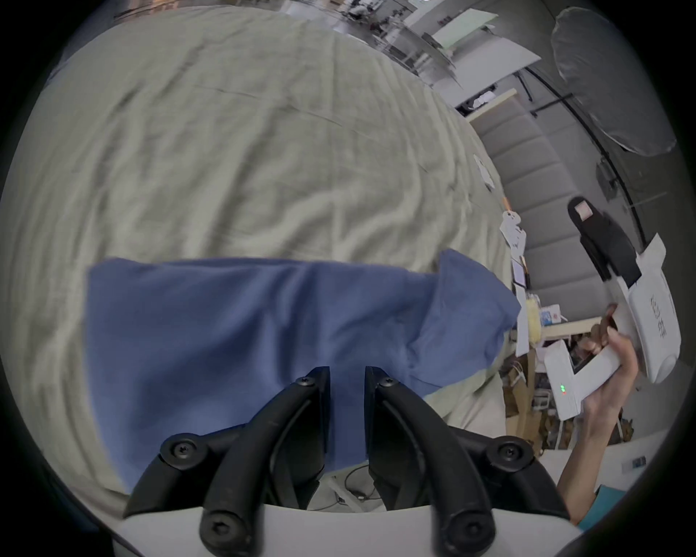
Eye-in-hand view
The actual distance between point (x=452, y=169) and the green-sheeted bed seen at (x=245, y=151) is close to four hundred sixteen millimetres.
The range from the camera to the blue short-sleeved shirt seen at (x=263, y=340) is one hundred eighteen millimetres.
The nearer to the camera, of point (x=259, y=180) and point (x=452, y=169), is point (x=259, y=180).
Comparing the green-sheeted bed seen at (x=245, y=151) with point (x=362, y=202), the object at greater depth is point (x=362, y=202).
